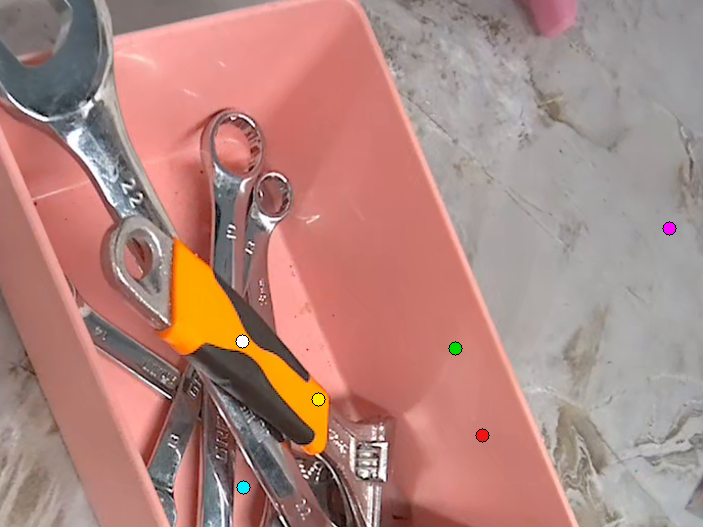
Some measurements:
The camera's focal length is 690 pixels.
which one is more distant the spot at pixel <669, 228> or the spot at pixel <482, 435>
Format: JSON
{"answer": "spot at pixel <669, 228>"}
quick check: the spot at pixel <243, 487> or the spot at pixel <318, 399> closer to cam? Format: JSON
{"answer": "spot at pixel <318, 399>"}
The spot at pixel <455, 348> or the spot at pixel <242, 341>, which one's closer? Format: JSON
{"answer": "spot at pixel <242, 341>"}
